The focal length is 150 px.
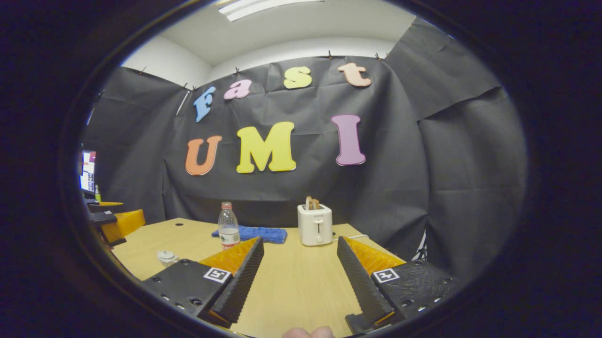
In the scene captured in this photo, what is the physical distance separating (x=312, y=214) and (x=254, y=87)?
1.042 meters

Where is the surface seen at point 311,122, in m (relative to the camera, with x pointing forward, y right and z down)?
(0.797, 0.054, -0.316)

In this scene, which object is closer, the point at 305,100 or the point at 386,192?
the point at 386,192

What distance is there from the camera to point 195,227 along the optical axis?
25.79 inches

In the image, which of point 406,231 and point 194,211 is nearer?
point 406,231

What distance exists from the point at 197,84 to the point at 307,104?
1440 mm

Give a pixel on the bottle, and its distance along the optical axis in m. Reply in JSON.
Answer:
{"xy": [228, 230], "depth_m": 0.370}

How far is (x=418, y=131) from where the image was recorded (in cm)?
61.0

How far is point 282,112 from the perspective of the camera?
2.750 ft

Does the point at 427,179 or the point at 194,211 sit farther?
the point at 194,211

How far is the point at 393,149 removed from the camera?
0.674 meters

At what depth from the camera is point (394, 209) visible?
65.7 centimetres

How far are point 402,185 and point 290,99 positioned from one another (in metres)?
0.867

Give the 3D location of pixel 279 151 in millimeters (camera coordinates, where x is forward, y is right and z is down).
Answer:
(794, -122, -126)

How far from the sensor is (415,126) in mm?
619

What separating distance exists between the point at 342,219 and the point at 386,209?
25.1 cm

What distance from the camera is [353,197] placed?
74.8cm

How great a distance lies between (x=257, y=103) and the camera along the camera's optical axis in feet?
2.852

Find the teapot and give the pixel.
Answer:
[167, 257]
